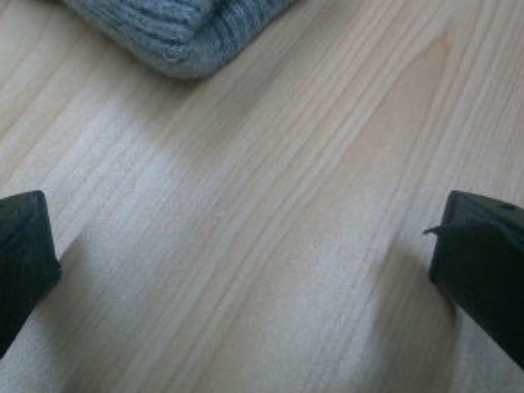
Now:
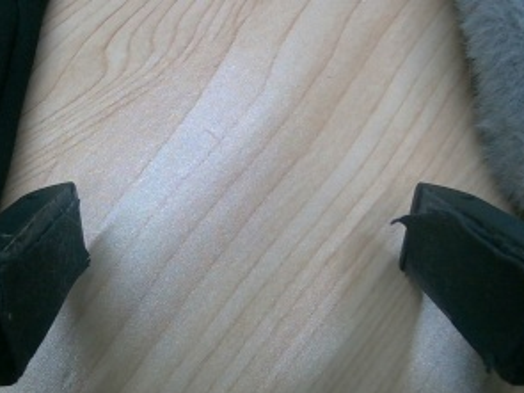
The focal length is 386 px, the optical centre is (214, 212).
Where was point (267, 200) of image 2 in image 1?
[40, 138]
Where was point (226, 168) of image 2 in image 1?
[1, 116]
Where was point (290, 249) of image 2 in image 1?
[60, 179]
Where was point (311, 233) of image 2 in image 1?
[82, 161]
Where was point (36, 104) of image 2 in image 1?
out of view
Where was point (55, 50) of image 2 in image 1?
out of view
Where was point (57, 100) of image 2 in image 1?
out of view
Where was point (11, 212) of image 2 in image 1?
on the gripper
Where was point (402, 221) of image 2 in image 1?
on the gripper
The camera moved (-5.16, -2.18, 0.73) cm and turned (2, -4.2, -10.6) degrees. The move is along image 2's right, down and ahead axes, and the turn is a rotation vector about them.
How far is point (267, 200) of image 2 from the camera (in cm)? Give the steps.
Match in image 1: (40, 138)
Lens distortion: small
Without the rotation = (40, 138) rotated by (-2, 4.2, 10.6) degrees = (89, 127)
Disparity in x = 89 - 267 = -178 px
Pixels from centre = 89 - 214 = -125 px
Depth = (focal length × move right - pixels from centre × move ahead) / disparity = (386 × (-5.16) - (-125) × 0.73) / (-178) = (-1991.76 - (-91.25)) / (-178) = -1900.51 / (-178) = 10.7 cm
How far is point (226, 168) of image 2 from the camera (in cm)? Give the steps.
Match in image 1: (1, 116)
Lens distortion: small
Without the rotation = (1, 116) rotated by (-2, 4.2, 10.6) degrees = (57, 100)
Disparity in x = 57 - 226 = -169 px
Pixels from centre = 57 - 214 = -157 px
Depth = (focal length × move right - pixels from centre × move ahead) / disparity = (386 × (-5.16) - (-157) × 0.73) / (-169) = (-1991.76 - (-114.61)) / (-169) = -1877.15 / (-169) = 11.1 cm
